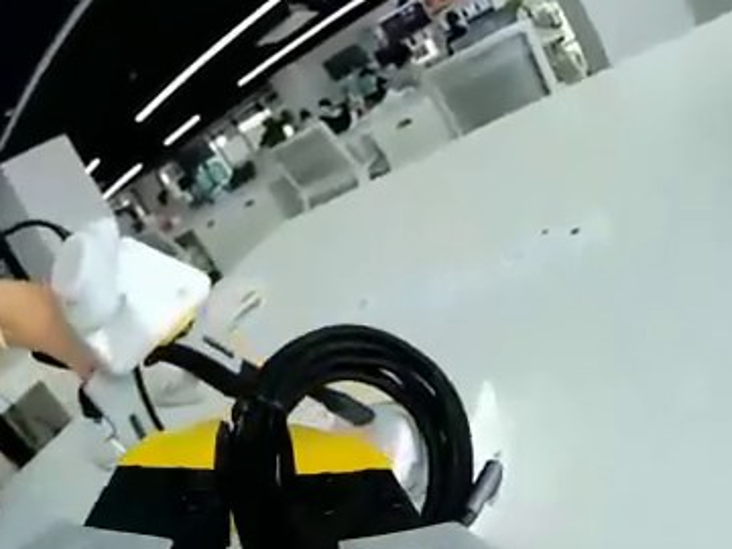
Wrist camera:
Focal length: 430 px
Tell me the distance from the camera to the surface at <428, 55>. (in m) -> Depth: 4.47 m.
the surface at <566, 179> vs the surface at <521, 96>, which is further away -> The surface at <521, 96> is further.
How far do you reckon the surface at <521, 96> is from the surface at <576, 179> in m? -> Estimated: 1.11 m.
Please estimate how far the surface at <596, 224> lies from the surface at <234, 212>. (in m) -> Looks like 2.78 m.
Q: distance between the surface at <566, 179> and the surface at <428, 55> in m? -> Straight line: 4.67 m.
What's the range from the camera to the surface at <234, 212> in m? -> 2.86 m or so.
